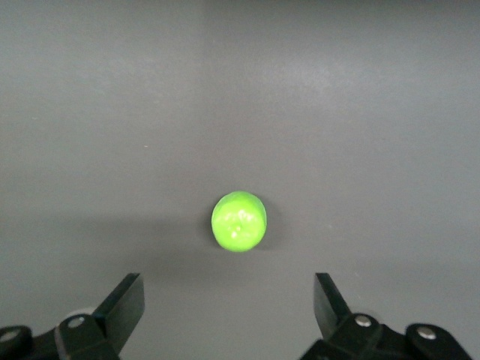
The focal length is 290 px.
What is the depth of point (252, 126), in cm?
40.9
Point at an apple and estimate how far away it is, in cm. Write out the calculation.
Location: (240, 221)
Edges: (239, 190), (239, 251)
Span in the image = 251 - 190 = 61 px
Physical span ≈ 8.0 cm
Distance = focal length × physical span / span in the image = 290 × 8.0 / 61 = 38.0 cm
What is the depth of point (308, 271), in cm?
43.6
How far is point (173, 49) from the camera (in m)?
0.397
